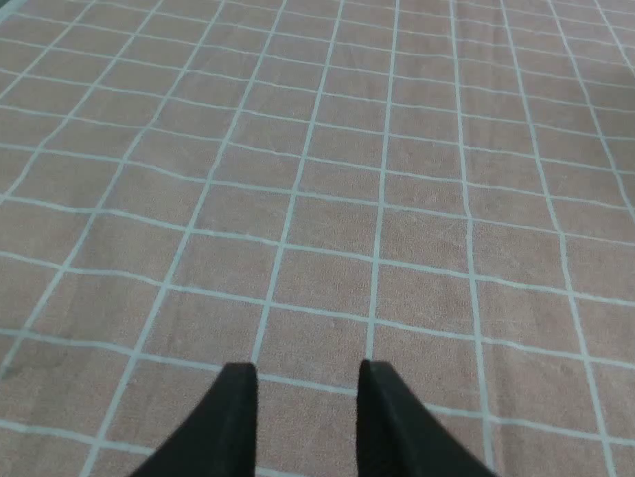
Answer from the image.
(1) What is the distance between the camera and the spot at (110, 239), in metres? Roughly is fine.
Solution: Depth: 0.30 m.
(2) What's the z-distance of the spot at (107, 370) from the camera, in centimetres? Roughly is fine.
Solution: Roughly 24 cm from the viewpoint.
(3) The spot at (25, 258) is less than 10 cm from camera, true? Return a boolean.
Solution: False
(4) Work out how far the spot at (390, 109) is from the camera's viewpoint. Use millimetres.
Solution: Approximately 418 mm.
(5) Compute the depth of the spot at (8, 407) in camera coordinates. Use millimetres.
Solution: The spot at (8, 407) sits about 227 mm away.
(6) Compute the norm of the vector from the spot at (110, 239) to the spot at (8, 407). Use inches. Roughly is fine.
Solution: 4 in or so.
